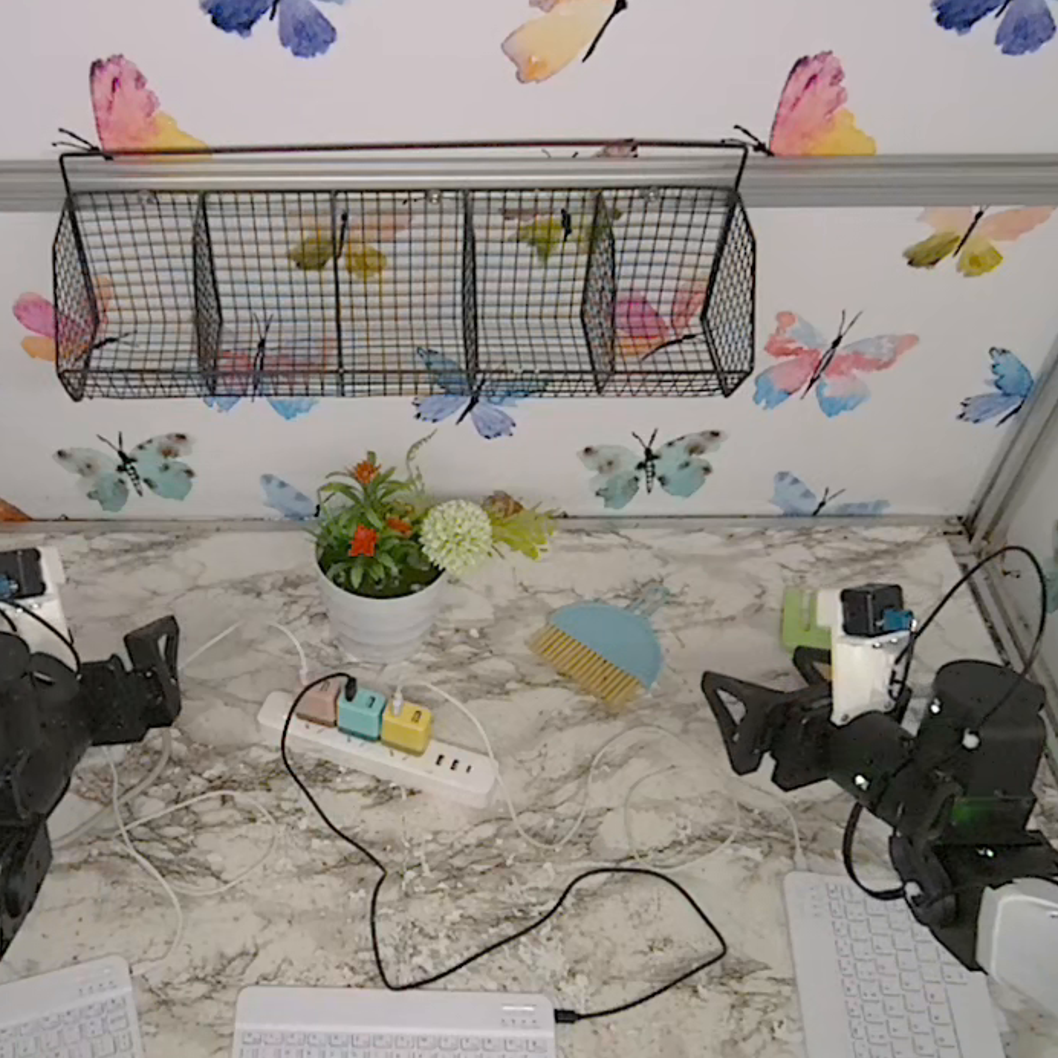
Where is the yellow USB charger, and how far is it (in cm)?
(408, 728), 99.3 cm
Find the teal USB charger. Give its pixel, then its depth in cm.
(361, 716), 100.2 cm
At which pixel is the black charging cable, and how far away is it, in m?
(717, 933), 0.941 m
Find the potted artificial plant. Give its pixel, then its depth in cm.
(384, 555), 100.6 cm
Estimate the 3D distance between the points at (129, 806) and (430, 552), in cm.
34.7
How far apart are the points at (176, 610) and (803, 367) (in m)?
0.666
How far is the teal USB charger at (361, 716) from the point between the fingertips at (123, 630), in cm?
24.2
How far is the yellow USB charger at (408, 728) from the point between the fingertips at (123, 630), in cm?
27.1
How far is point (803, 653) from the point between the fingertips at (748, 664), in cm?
4.6
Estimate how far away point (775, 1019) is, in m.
0.898
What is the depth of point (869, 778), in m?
0.749
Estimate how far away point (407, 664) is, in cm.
112.4
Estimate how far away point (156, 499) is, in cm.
125.3
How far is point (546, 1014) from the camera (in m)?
0.899
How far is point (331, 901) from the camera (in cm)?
96.1
